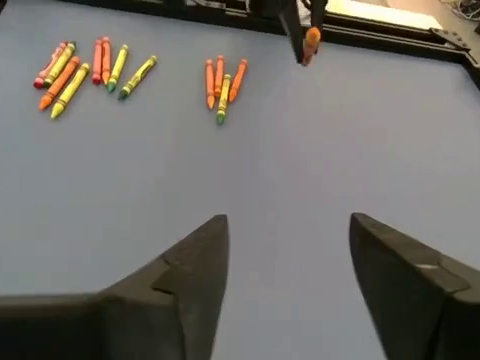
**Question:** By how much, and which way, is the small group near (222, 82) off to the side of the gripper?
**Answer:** 55 millimetres to the left.

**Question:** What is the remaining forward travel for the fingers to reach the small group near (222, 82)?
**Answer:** 324 millimetres forward.

